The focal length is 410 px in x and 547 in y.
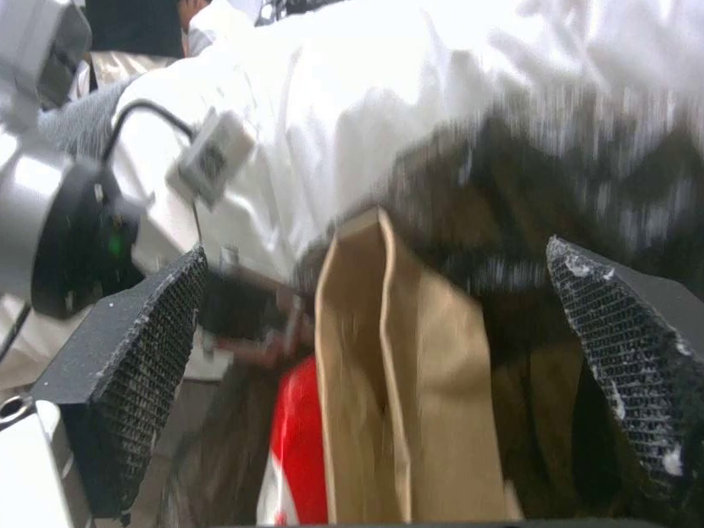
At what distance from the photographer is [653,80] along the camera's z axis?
266mm

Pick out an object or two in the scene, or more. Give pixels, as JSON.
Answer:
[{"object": "red wrapper", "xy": [300, 443]}, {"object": "paper bag", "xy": [392, 401]}]

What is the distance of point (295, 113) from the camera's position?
1.124 ft

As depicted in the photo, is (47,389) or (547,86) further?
(547,86)

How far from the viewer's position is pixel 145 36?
4.246 ft

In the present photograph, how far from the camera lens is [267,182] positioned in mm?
356

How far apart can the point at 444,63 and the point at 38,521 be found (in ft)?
1.018

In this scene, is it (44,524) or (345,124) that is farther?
(345,124)

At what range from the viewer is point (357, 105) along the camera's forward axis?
32.6 cm

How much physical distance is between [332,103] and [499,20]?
5.26 inches

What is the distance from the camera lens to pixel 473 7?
0.308 metres

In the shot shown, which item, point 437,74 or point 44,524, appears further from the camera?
point 437,74

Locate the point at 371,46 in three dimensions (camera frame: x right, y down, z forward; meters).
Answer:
(0.016, -0.134, 0.332)

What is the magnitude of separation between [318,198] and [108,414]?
0.897ft

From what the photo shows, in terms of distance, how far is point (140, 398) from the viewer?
9.0 centimetres

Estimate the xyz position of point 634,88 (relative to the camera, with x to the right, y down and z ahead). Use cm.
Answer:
(18.7, -8.7, 27.2)

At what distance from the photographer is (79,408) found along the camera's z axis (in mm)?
73
